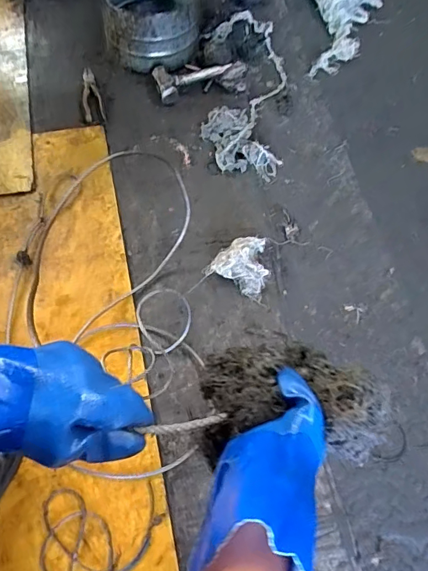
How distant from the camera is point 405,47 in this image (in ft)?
4.652

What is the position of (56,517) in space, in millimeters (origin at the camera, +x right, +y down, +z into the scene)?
(-277, 407, 719)

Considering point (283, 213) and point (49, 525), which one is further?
point (283, 213)

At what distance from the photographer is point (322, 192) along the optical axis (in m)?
1.135

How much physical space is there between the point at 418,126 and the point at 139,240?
80.5 centimetres

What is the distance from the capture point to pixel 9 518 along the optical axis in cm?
70.9

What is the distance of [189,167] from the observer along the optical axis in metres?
1.144

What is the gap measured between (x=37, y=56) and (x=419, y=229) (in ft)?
3.698

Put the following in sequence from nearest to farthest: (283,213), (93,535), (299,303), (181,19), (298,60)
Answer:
1. (93,535)
2. (299,303)
3. (283,213)
4. (181,19)
5. (298,60)

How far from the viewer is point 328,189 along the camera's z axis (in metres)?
1.138

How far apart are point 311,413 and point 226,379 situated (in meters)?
0.098

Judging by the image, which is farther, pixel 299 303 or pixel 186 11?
pixel 186 11

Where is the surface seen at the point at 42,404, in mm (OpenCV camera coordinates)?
(-122, 85, 298)

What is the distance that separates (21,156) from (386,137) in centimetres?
94.4

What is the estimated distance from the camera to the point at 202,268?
1001 millimetres

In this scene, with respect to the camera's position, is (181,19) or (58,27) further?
(58,27)

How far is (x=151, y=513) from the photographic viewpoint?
726 millimetres

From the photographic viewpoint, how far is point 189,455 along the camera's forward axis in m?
0.777

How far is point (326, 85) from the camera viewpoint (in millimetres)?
1301

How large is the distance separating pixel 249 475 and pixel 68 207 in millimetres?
868

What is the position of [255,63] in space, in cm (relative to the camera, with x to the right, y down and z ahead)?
(11.1, -61.6, 132.4)

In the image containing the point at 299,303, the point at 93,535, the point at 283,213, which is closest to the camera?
the point at 93,535

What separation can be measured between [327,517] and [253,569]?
22.19 inches
